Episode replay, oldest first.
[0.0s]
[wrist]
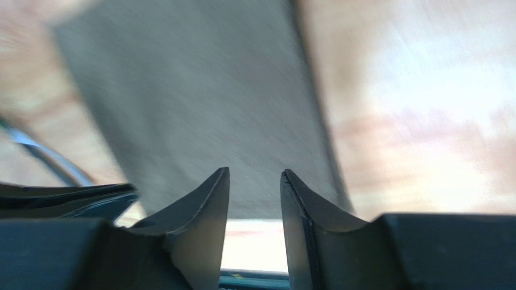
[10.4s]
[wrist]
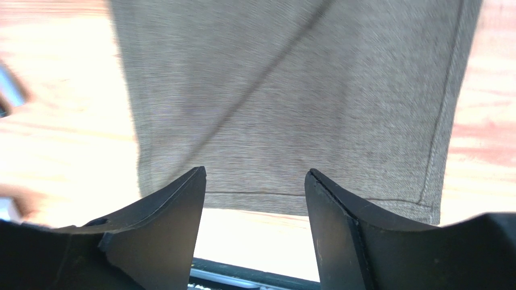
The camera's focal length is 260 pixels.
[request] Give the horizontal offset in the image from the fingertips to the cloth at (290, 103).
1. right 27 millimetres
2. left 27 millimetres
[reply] 1. right 27 millimetres
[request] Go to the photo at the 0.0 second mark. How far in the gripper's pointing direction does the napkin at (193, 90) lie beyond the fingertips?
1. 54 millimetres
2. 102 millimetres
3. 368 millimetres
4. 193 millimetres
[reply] 2. 102 millimetres
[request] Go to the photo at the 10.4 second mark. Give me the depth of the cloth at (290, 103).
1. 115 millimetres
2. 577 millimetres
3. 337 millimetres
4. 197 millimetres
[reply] 4. 197 millimetres
